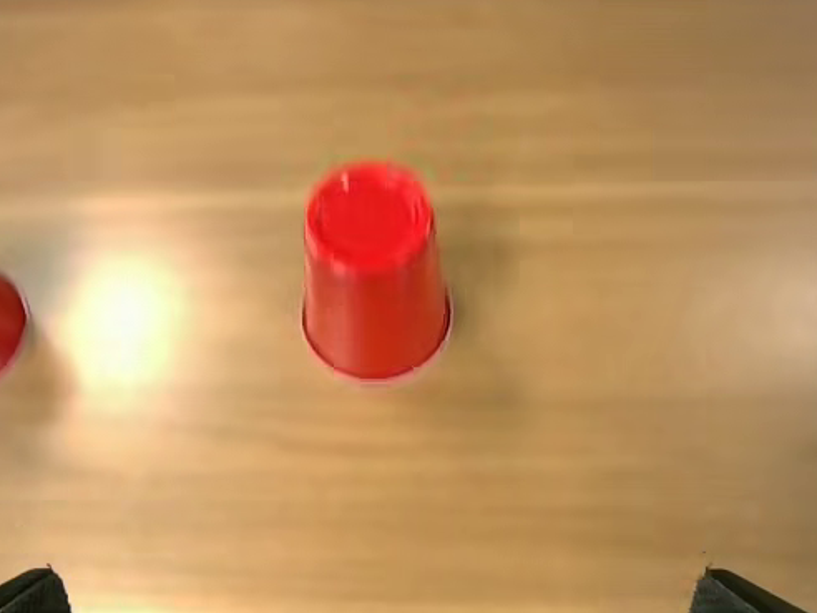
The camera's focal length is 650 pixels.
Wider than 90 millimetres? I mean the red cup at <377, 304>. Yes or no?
no
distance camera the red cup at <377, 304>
~12.8 inches
